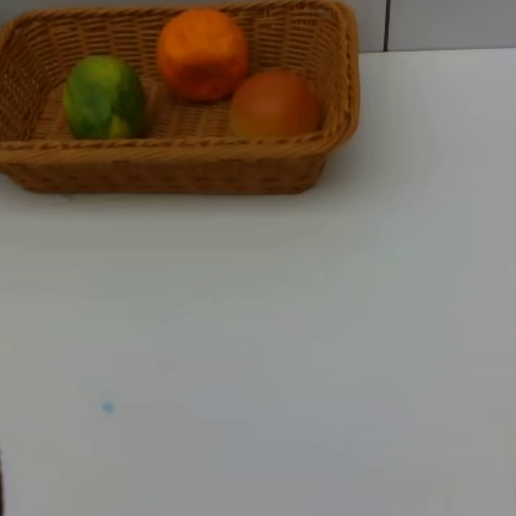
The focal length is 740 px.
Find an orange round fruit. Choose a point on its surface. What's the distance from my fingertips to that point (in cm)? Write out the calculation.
Where the fingertips would meet: at (263, 438), depth ≈ 12.0 cm
Orange round fruit: at (201, 49), depth ≈ 56.7 cm
Ahead = object depth − fingertip depth = 56.7 − 12.0 = 44.7 cm
Right of the fingertips ≈ -3.0 cm
Down from the fingertips ≈ -18.3 cm
Total distance = √(ahead² + right² + down²) = √(44.7² + (-3.0)² + (-18.3)²) = 48.4 cm
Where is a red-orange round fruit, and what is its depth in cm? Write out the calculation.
Pixel: (275, 104)
Edge pixels: (232, 102), (318, 102)
Size in pixels = 318 − 232 = 86 px
True size ≈ 6.4 cm
Depth = focal length × true size ÷ size in pixels = 740 × 6.4 ÷ 86 = 55.1 cm
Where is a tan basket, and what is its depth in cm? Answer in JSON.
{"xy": [7, 125], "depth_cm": 57.8}
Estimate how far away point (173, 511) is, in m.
0.388
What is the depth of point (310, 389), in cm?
43.2
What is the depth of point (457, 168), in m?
0.548
